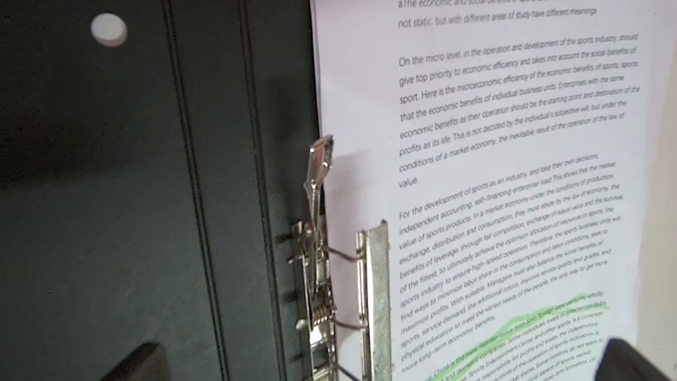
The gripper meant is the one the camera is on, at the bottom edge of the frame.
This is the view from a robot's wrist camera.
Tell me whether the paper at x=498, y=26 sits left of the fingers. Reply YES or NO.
NO
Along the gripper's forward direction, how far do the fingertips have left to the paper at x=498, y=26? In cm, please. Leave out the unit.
12.0
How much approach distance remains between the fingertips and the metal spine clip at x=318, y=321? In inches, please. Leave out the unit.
2.2
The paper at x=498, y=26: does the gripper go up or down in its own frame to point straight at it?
up
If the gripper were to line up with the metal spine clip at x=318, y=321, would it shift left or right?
left
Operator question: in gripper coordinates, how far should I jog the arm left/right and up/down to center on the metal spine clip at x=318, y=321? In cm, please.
2.0 to the left and 4.9 down
